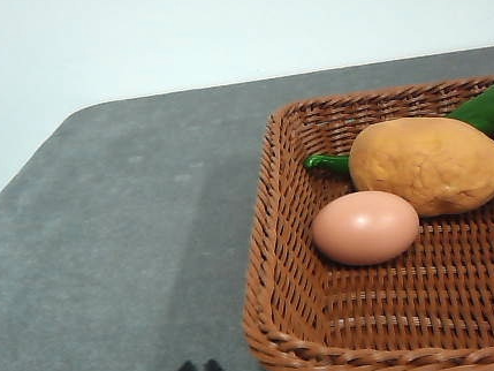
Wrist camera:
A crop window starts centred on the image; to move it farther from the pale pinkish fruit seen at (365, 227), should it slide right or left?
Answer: left
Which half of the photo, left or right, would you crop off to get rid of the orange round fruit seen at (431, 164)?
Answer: right
